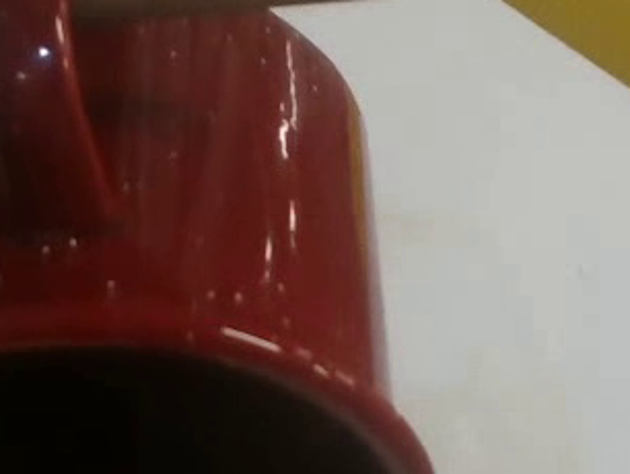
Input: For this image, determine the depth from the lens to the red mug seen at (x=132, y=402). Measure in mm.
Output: The red mug seen at (x=132, y=402) sits about 239 mm away.
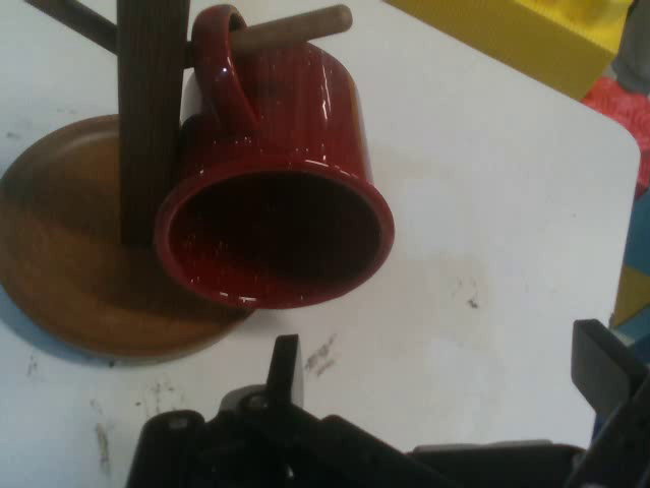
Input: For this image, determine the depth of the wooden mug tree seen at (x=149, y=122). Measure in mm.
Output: The wooden mug tree seen at (x=149, y=122) sits about 240 mm away.
